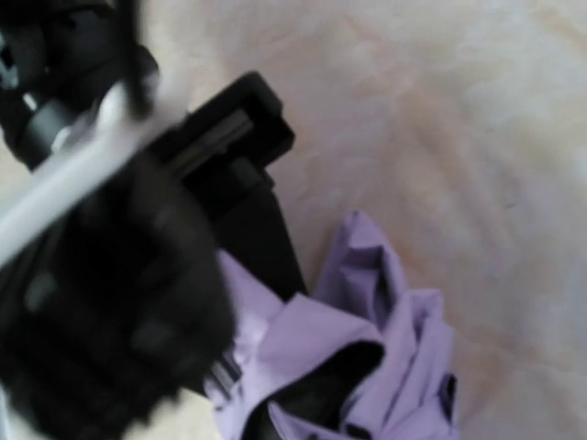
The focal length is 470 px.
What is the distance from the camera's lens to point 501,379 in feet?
0.53

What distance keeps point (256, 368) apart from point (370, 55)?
181 millimetres

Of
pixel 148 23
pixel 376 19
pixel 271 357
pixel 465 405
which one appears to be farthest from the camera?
pixel 148 23

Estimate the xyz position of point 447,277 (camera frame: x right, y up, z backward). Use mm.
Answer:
(64, -23, -182)

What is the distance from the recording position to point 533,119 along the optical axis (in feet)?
0.62

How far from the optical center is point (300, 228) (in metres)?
0.22

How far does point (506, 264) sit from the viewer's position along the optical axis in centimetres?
17.4

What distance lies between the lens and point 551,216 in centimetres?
17.2

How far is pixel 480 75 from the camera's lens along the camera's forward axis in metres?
0.21

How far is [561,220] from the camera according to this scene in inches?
6.69

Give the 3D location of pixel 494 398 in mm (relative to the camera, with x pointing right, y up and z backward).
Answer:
(76, -66, -159)

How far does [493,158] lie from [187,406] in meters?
0.18

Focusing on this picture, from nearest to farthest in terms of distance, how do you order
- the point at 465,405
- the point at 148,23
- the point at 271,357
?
the point at 271,357
the point at 465,405
the point at 148,23

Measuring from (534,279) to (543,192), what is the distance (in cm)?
3.6

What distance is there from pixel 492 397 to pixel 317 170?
0.13m

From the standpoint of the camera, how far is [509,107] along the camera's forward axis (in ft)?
0.64

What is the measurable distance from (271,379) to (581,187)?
0.477ft

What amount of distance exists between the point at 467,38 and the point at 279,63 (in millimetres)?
105

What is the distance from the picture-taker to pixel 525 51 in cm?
20.1

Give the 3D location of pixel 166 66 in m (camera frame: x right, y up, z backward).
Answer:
(-0.084, 0.106, -0.308)

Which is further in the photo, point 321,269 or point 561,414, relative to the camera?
point 321,269

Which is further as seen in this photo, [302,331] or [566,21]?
[566,21]

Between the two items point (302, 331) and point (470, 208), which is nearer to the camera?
point (302, 331)
